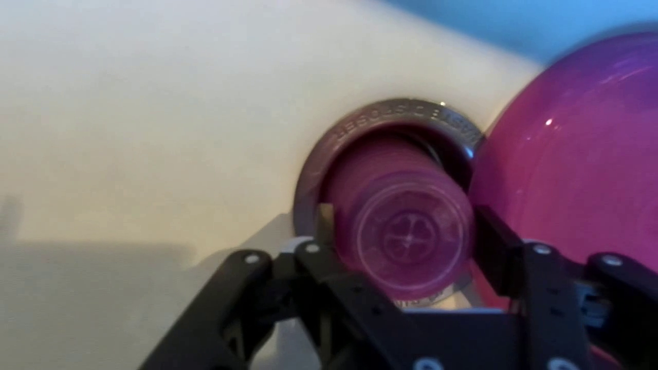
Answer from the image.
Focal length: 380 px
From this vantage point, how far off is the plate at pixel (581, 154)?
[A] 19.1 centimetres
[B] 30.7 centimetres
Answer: [A] 19.1 centimetres
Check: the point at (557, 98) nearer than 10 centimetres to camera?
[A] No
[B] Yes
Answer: [A] No
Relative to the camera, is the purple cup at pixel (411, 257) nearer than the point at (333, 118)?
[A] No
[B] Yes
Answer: [B] Yes
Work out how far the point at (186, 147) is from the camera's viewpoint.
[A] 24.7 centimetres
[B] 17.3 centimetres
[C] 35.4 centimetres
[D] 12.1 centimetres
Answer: [B] 17.3 centimetres
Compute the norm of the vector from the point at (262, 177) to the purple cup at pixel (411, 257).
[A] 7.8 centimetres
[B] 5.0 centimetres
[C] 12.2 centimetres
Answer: [A] 7.8 centimetres
